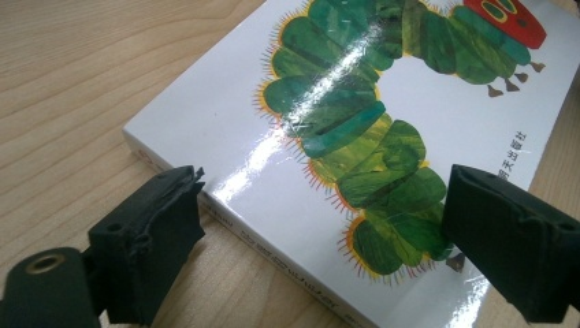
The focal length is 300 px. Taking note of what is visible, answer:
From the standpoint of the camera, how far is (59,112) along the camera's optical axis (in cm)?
11.5

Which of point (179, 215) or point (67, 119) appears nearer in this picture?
point (179, 215)

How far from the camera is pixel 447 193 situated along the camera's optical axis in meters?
0.085

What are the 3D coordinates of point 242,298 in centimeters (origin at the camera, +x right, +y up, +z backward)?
(-1.6, -4.5, -9.8)

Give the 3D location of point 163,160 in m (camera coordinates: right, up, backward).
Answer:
(-0.038, 0.001, -0.089)

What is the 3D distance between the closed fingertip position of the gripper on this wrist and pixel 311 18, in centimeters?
6.8

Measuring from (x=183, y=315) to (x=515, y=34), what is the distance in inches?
7.77

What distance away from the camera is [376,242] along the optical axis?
8.7 cm

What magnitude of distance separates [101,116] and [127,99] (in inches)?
0.51

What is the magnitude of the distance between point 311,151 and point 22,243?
0.310ft

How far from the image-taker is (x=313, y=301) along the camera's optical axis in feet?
0.340

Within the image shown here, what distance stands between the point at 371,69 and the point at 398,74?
11 mm

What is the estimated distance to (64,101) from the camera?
0.118m

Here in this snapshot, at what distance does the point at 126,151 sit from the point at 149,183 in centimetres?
5.0

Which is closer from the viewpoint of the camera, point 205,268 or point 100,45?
point 205,268

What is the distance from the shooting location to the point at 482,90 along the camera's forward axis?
0.125 metres

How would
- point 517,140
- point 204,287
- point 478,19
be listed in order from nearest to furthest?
1. point 204,287
2. point 517,140
3. point 478,19

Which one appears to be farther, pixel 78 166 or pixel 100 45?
pixel 100 45

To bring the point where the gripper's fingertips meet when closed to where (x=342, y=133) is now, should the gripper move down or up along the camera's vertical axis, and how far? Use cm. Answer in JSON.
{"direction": "up", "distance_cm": 1.8}

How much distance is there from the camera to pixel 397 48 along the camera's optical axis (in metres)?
0.123

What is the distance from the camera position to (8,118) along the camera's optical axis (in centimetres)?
10.9

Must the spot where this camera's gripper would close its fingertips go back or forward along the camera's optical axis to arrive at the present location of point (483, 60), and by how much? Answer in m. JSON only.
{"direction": "forward", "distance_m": 0.021}

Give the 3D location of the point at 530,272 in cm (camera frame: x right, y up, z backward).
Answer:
(5.0, -2.3, -6.2)

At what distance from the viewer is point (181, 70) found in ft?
0.461

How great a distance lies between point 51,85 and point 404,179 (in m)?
0.142

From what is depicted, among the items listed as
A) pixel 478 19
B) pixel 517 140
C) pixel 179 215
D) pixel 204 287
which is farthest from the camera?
pixel 478 19

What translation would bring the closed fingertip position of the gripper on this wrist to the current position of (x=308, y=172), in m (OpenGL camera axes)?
(-0.004, 0.005, 0.021)
